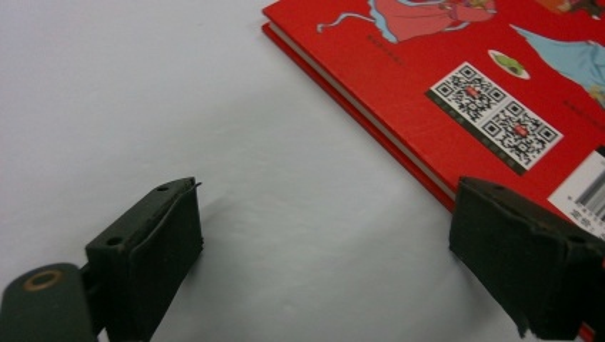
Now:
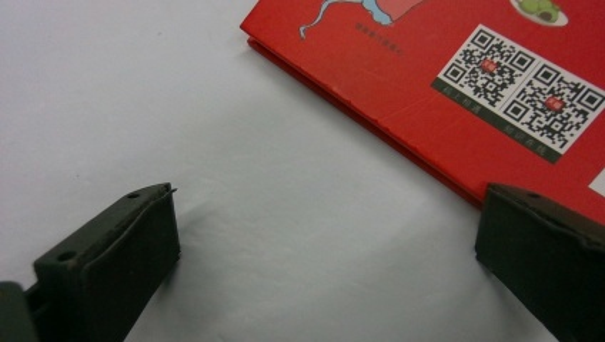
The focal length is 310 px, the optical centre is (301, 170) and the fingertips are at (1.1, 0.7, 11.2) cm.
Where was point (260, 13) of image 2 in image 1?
[284, 5]
